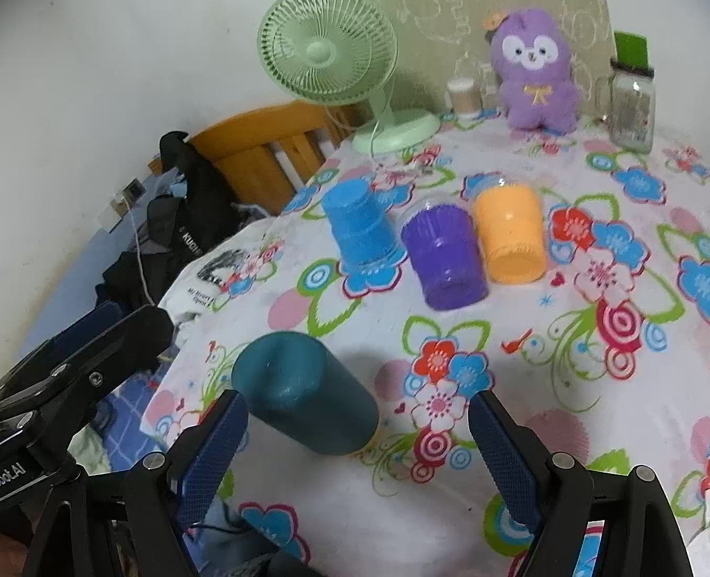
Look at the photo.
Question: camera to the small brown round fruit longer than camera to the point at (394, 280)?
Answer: no small brown round fruit in view

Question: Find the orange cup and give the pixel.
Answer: (510, 235)

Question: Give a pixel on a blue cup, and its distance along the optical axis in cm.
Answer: (362, 233), 33 cm

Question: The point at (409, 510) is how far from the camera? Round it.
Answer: 18 cm

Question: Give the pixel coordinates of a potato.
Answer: no potato in this image

